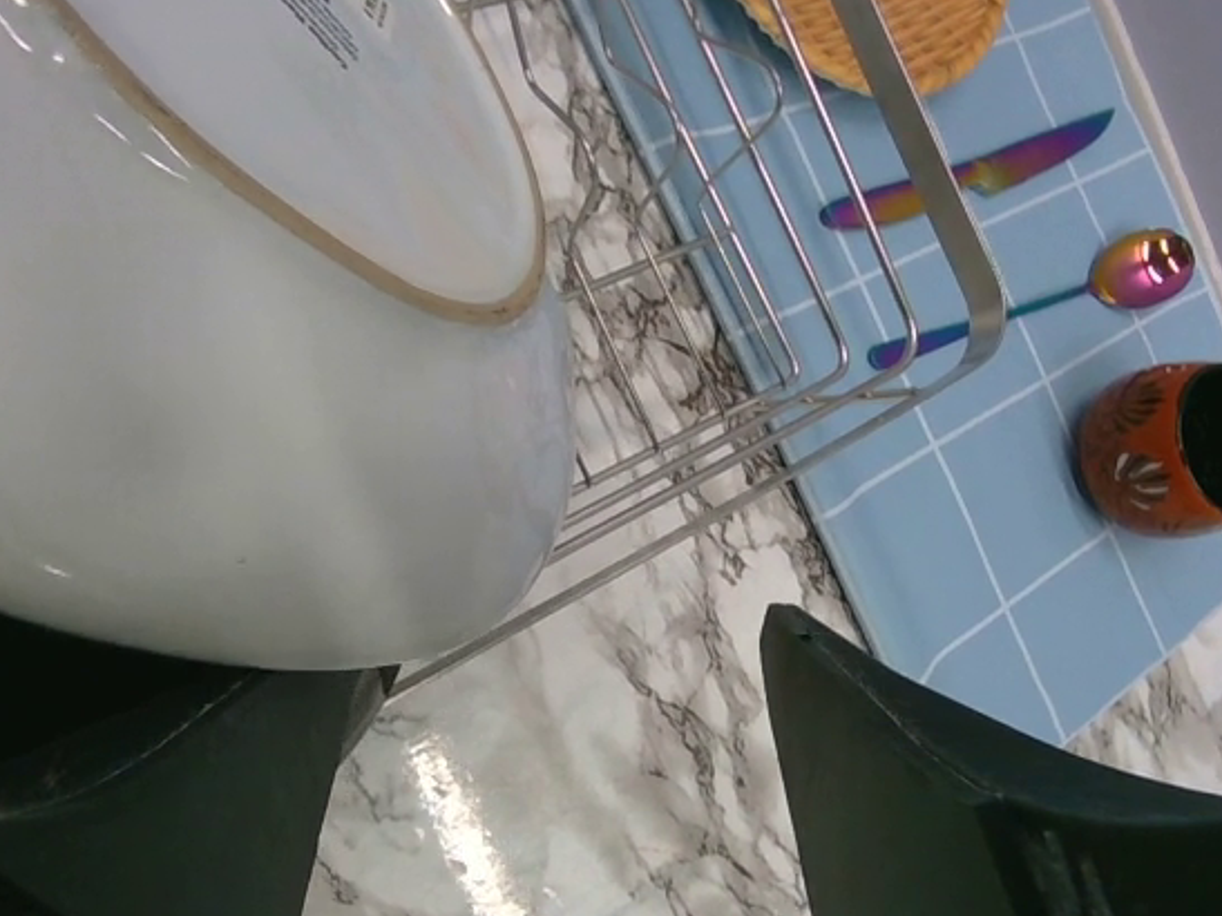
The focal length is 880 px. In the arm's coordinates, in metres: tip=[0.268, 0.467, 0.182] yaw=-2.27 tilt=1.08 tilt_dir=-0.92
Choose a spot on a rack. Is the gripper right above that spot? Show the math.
Rack: at (686, 452)
Spot straight below the gripper: (392, 647)
Error right in the image ≈ 0.099 m
Error up in the image ≈ 0.069 m
Image right, in the arm's axes = (cos(yaw), sin(yaw)) = (cos(-2.27), sin(-2.27)) = (-0.644, -0.765)
Image up, in the arm's axes = (-sin(yaw), cos(yaw)) = (0.765, -0.644)
Move = error right * image right + error up * image up = 0.099 * (-0.644, -0.765) + 0.069 * (0.765, -0.644) = (-0.011, -0.120) m
Target = tip + move = (0.268, 0.467) + (-0.011, -0.120) = (0.257, 0.347) m
Distance to move = sqrt((-0.011)^2 + (-0.120)^2) = 0.121 m
Lined up (within 0.02 m)? 0.121 >= 0.02, so no
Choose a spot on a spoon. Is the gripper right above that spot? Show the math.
Spoon: at (1140, 271)
Spot straight below the gripper: (392, 647)
Error right in the image ≈ 0.367 m
Error up in the image ≈ 0.184 m
Image right, in the arm's axes = (cos(yaw), sin(yaw)) = (cos(-2.27), sin(-2.27)) = (-0.644, -0.765)
Image up, in the arm's axes = (-sin(yaw), cos(yaw)) = (0.765, -0.644)
Move = error right * image right + error up * image up = 0.367 * (-0.644, -0.765) + 0.184 * (0.765, -0.644) = (-0.096, -0.399) m
Target = tip + move = (0.268, 0.467) + (-0.096, -0.399) = (0.172, 0.068) m
Distance to move = sqrt((-0.096)^2 + (-0.399)^2) = 0.410 m
Lined up (within 0.02 m)? 0.410 >= 0.02, so no
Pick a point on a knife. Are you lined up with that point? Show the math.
Knife: at (999, 170)
Spot straight below the gripper: (392, 647)
Error right in the image ≈ 0.290 m
Error up in the image ≈ 0.231 m
Image right, in the arm's axes = (cos(yaw), sin(yaw)) = (cos(-2.27), sin(-2.27)) = (-0.644, -0.765)
Image up, in the arm's axes = (-sin(yaw), cos(yaw)) = (0.765, -0.644)
Move = error right * image right + error up * image up = 0.290 * (-0.644, -0.765) + 0.231 * (0.765, -0.644) = (-0.010, -0.371) m
Target = tip + move = (0.268, 0.467) + (-0.010, -0.371) = (0.258, 0.096) m
Distance to move = sqrt((-0.010)^2 + (-0.371)^2) = 0.371 m
Lined up (within 0.02 m)? 0.371 >= 0.02, so no
